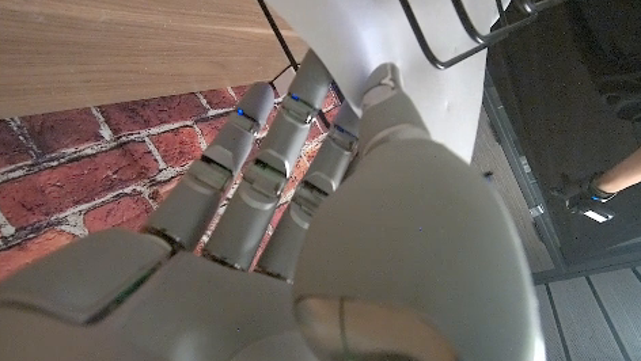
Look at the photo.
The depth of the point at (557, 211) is 70.3 in.
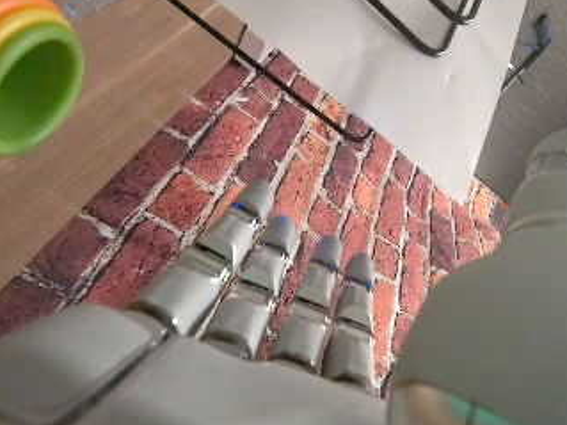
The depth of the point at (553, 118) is 74.0 in.
